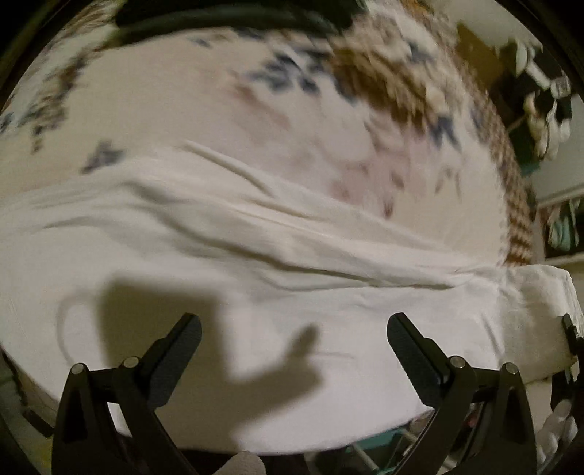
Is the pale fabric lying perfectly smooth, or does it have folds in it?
It has folds and creases in it.
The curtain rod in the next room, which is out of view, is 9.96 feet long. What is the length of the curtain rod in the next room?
The curtain rod in the next room is 9.96 feet long.
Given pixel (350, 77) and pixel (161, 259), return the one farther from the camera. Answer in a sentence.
Of the two, pixel (350, 77) and pixel (161, 259), the farther is pixel (350, 77).
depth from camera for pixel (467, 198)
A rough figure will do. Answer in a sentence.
Relative to the camera, pixel (467, 198) sits at a depth of 0.19 m.
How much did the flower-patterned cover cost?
The photo doesn't show a price, so I can't tell how much it cost.
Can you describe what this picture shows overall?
A pale piece of fabric lies across a surface with a flower-patterned cover, with its right end raised near the edge of the view. Two black gripper fingers reach in from the bottom, and another dark gripper part shows at the right. Some cluttered, blurry items are visible around the edges.
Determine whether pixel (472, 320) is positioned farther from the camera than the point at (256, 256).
Yes.
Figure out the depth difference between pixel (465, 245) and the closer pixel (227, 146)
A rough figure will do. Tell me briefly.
Relative to pixel (227, 146), pixel (465, 245) is further back by 0.03 m.
